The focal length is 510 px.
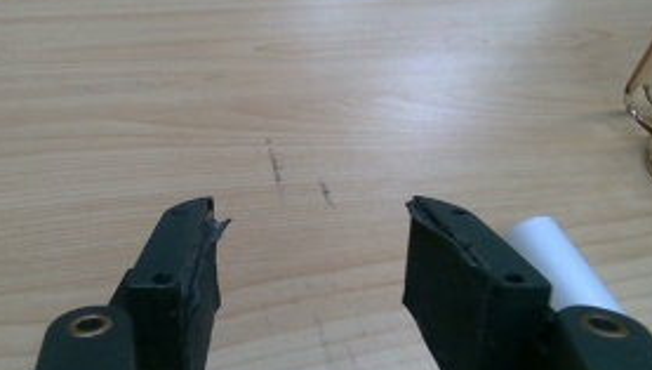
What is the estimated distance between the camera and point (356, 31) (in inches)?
13.33

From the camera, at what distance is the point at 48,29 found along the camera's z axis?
0.29m

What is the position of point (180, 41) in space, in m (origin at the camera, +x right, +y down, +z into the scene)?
(-0.088, -0.086, 0.301)

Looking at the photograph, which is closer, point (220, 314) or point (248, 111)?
point (220, 314)

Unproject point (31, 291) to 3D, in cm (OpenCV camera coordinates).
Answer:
(-11.1, 4.0, 17.8)

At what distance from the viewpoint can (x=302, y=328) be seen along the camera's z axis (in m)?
0.19

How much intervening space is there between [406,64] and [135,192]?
0.18m

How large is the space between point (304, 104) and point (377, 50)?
2.95 inches

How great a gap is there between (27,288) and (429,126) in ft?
0.69

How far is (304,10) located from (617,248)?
0.749 ft

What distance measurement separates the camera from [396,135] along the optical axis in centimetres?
27.6

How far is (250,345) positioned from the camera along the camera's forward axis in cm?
18.2

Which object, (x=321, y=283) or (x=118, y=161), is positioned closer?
(x=321, y=283)

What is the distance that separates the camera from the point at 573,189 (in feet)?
0.89

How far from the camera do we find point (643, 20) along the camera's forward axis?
41.0cm

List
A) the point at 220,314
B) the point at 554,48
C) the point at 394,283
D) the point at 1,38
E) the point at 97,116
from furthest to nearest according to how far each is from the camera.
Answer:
the point at 554,48, the point at 1,38, the point at 97,116, the point at 394,283, the point at 220,314

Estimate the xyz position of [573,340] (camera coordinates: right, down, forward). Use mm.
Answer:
(31, 20, 69)

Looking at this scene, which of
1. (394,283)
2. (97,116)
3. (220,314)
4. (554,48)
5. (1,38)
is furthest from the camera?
(554,48)

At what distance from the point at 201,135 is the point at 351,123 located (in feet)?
0.26

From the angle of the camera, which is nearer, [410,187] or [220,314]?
[220,314]

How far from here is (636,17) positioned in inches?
16.23

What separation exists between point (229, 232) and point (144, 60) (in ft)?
0.43

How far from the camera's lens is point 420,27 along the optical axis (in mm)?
355
